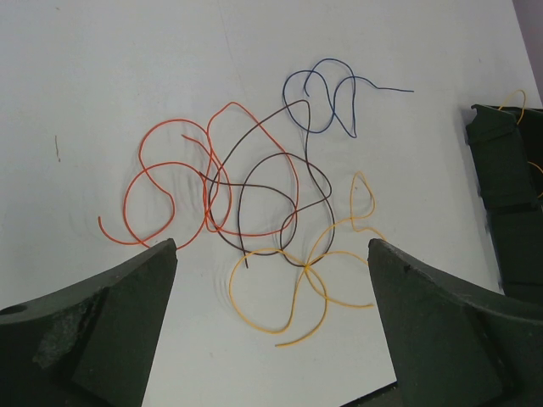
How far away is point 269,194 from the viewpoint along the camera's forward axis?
380 mm

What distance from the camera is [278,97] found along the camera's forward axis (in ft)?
1.348

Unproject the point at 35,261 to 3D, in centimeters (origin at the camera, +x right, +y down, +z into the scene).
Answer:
(-20.2, 4.7, 27.7)

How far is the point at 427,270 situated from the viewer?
104 mm

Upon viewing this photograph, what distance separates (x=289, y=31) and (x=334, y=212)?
247mm

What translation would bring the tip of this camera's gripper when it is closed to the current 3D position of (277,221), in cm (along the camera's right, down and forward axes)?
(0.6, 0.0, 22.9)

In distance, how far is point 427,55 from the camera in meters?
0.548

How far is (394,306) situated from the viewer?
117 millimetres

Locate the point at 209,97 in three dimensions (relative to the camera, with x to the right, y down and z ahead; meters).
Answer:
(-0.073, -0.122, 0.372)

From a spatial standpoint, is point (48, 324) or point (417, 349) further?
point (417, 349)

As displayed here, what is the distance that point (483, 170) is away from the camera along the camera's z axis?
531mm

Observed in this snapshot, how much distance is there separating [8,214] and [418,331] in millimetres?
321

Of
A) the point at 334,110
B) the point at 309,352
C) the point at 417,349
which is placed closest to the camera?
the point at 417,349

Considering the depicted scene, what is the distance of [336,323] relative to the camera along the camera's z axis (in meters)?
0.386

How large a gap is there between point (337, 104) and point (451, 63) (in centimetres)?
28.2

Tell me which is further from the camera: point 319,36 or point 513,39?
point 513,39

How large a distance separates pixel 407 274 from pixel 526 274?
19.77 inches

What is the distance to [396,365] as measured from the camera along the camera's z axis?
0.117m

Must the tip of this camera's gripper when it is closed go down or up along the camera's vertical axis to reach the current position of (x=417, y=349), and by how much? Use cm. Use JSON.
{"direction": "down", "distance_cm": 2.6}

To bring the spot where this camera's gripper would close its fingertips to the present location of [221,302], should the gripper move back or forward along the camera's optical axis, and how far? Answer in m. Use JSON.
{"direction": "forward", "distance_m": 0.186}

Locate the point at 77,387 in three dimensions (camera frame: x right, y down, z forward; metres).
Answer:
(-0.046, 0.042, 0.076)

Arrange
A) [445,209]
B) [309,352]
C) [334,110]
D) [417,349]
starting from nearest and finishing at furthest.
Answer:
1. [417,349]
2. [309,352]
3. [334,110]
4. [445,209]

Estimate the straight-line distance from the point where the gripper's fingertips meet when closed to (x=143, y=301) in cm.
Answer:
5.8

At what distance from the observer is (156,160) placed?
0.335 meters

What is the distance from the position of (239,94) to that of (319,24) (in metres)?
0.177

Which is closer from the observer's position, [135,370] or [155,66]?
[135,370]

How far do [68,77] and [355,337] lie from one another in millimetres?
413
